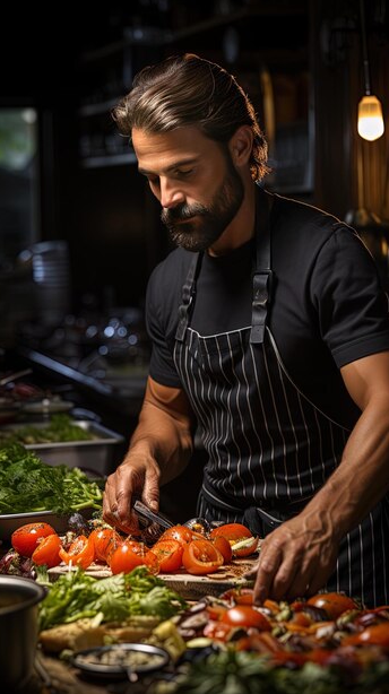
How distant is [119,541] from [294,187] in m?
4.43

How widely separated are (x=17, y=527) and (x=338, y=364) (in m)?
0.96

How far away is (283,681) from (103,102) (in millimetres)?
8539

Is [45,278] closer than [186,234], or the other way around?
[186,234]

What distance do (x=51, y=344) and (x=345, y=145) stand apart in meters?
3.24

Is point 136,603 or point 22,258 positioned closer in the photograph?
point 136,603

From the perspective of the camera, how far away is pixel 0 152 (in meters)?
11.3

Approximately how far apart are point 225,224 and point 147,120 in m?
0.35

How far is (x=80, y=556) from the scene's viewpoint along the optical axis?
2745 millimetres

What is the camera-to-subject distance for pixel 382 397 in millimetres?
2730

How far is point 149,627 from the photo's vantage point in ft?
7.49

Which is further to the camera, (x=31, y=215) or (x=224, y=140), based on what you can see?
(x=31, y=215)

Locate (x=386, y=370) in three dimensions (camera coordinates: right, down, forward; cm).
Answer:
(46, 6, 280)

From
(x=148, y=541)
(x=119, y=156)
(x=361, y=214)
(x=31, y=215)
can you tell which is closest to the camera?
(x=148, y=541)

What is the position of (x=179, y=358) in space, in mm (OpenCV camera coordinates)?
(-44, 35, 3424)

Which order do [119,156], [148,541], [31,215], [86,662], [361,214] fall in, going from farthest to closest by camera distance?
[31,215] → [119,156] → [361,214] → [148,541] → [86,662]

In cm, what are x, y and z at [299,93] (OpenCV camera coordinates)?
(64, -154, 715)

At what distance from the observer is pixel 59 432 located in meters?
4.68

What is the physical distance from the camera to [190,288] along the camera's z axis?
342 cm

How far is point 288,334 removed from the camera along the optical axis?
3.11 metres

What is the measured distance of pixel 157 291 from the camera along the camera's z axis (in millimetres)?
3569

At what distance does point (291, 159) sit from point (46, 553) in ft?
15.1

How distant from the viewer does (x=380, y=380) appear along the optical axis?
9.11ft
